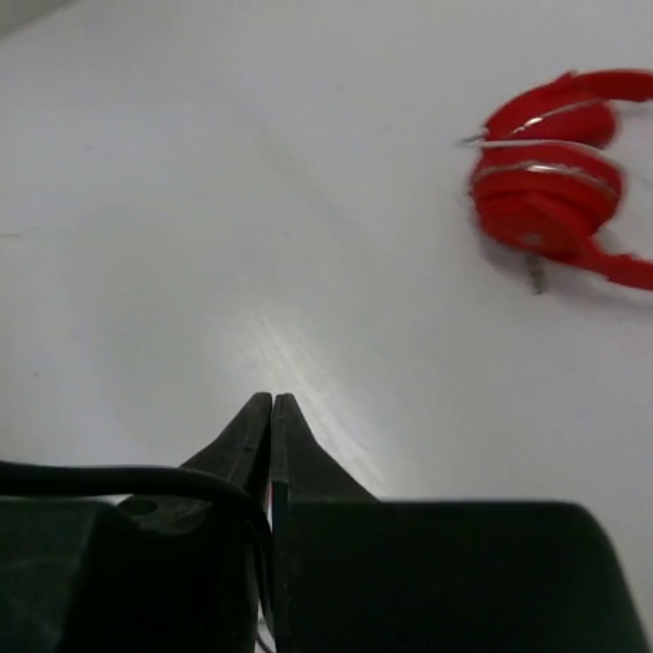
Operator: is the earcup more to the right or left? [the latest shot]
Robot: Right
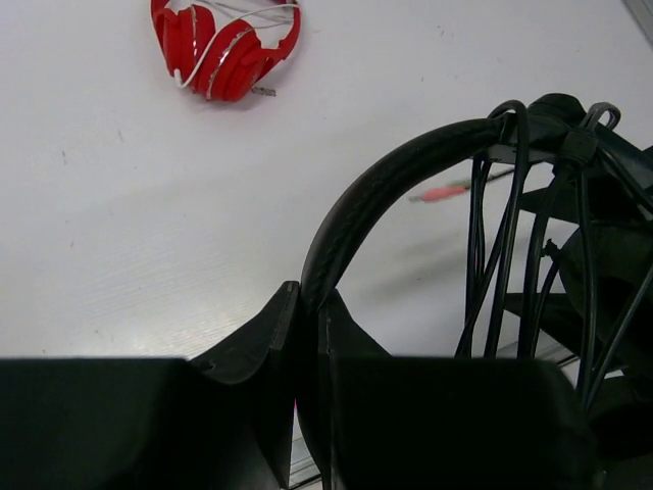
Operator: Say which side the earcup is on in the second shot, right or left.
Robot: Left
